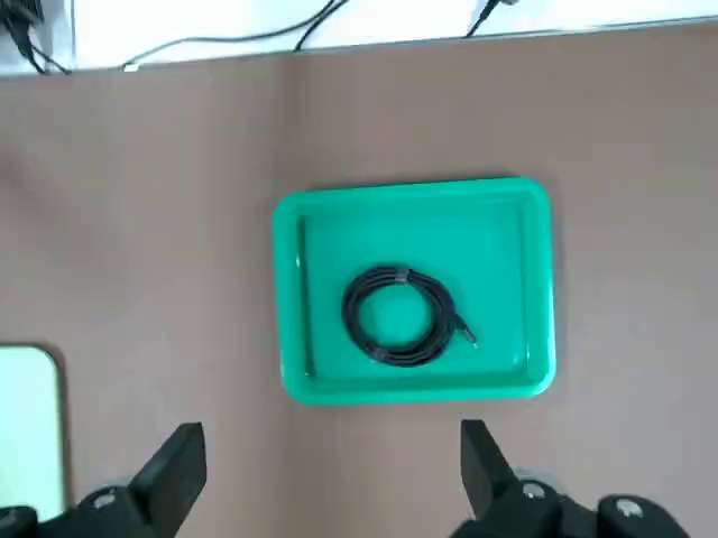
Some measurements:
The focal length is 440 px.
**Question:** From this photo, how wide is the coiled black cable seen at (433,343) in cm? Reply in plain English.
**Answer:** roughly 13.1 cm

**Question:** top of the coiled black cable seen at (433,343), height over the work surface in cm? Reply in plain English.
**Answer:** It reaches 2.2 cm.

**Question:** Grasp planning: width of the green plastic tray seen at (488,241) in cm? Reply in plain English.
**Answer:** About 33.9 cm.

